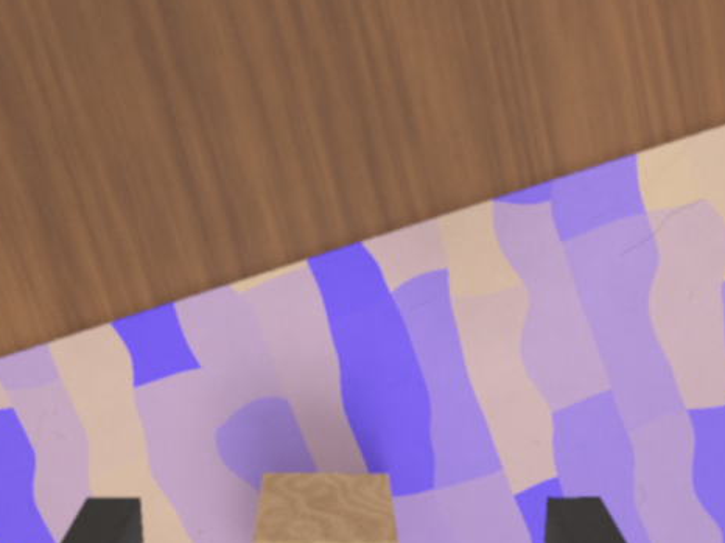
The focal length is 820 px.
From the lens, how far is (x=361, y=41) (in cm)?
17.7

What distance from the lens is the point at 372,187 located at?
0.607 feet

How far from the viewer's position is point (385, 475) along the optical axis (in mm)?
200

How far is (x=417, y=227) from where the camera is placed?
0.186 meters

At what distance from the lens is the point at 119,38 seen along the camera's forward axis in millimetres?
175

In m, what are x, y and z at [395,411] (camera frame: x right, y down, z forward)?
(0.008, 0.033, 0.197)

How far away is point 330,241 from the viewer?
18.8 cm

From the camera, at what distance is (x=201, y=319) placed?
0.621 feet

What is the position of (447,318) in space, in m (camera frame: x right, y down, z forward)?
(0.020, 0.011, 0.192)

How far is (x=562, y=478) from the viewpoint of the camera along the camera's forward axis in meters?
0.203

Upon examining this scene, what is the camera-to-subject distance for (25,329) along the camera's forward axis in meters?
0.190
